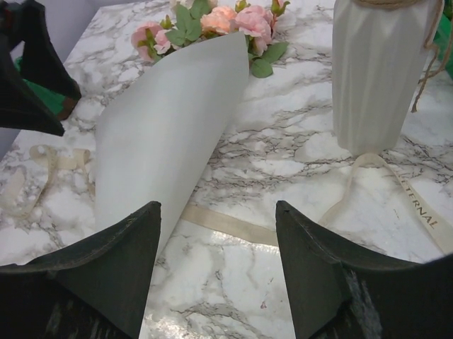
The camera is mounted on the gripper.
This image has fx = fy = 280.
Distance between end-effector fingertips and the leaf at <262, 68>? About 0.396 m
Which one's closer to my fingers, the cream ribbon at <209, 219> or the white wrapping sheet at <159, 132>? The white wrapping sheet
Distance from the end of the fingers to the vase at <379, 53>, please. About 0.181 m
